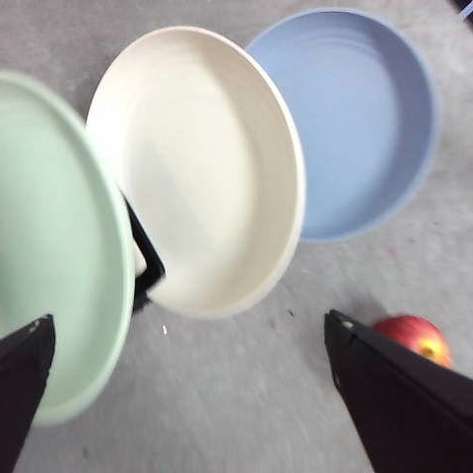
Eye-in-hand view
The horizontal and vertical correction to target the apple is 7.7 in right and 5.6 in down.
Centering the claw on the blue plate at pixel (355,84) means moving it 5.8 in right and 2.3 in up.
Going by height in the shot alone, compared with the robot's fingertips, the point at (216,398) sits lower.
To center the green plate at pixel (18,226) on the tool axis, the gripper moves 4.5 in left and 1.1 in down.
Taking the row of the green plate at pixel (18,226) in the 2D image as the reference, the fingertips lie below it.
